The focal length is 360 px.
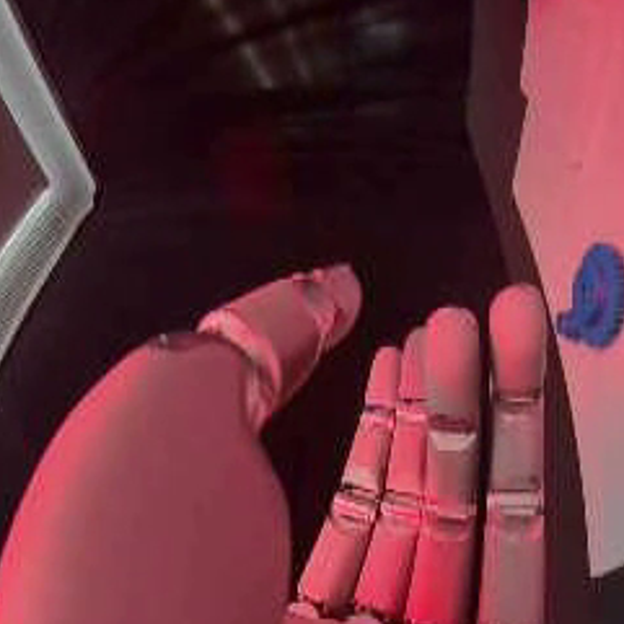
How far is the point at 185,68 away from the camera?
123.1 cm

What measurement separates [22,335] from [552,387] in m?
1.685

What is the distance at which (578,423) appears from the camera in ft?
0.764

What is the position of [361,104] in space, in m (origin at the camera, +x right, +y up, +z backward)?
(0.165, 0.549, -1.110)

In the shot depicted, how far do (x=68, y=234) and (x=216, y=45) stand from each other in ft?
3.180

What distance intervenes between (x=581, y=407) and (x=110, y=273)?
135.9 cm

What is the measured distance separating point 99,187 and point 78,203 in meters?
0.166

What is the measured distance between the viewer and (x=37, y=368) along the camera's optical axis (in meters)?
1.027

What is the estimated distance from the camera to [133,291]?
107.8 centimetres

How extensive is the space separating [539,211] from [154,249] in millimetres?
1144

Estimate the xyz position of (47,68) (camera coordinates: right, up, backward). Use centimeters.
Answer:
(-126.9, 107.9, -136.3)

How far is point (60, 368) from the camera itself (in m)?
0.990

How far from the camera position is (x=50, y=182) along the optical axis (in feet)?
4.509

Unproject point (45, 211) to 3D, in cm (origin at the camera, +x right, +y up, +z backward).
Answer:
(-120.8, 44.4, -134.2)

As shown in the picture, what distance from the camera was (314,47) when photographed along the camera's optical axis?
106.9cm

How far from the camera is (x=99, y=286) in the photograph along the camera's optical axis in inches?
45.62

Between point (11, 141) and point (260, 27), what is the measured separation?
46.43 inches

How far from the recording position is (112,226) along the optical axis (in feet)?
4.461
